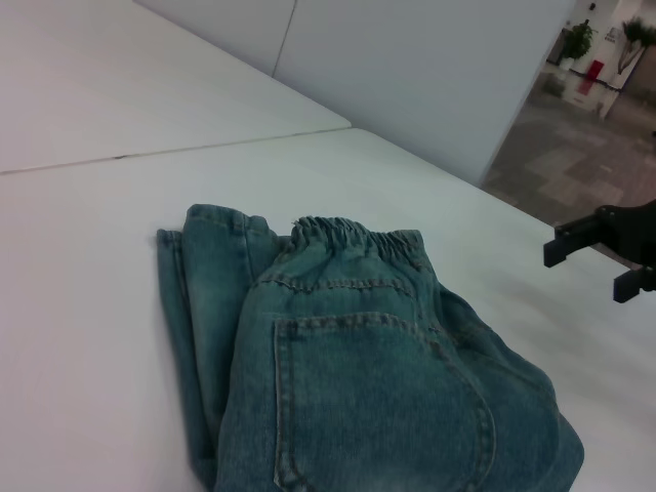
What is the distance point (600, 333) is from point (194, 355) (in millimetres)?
418

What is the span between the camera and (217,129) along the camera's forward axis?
730 millimetres

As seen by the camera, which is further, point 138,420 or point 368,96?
point 368,96

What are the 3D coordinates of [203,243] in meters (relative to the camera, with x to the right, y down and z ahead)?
(-0.086, -0.004, 0.459)

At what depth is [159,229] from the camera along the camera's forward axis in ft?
1.564

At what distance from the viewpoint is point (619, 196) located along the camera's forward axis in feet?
14.598

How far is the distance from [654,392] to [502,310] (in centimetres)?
14.0

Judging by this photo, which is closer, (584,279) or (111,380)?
(111,380)

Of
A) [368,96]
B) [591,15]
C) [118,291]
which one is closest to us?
[118,291]

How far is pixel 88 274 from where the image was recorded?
406 mm

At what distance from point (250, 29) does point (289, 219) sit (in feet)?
1.932

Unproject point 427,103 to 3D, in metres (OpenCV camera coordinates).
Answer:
(0.160, -0.219, 0.938)

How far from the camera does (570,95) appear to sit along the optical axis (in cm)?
699.9

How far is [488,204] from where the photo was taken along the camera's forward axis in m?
0.847

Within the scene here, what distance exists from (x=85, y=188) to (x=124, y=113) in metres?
0.198

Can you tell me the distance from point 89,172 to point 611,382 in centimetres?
47.0

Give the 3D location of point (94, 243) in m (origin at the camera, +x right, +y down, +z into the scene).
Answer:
(-0.158, -0.004, 0.439)

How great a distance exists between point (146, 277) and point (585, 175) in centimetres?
473.7

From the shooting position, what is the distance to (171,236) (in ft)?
1.552

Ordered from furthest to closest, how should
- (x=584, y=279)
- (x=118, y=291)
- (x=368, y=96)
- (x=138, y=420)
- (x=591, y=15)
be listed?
(x=591, y=15) → (x=368, y=96) → (x=584, y=279) → (x=118, y=291) → (x=138, y=420)

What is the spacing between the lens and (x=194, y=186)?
1.896 feet

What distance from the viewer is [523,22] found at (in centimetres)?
84.7

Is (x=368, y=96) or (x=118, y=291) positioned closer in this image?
(x=118, y=291)
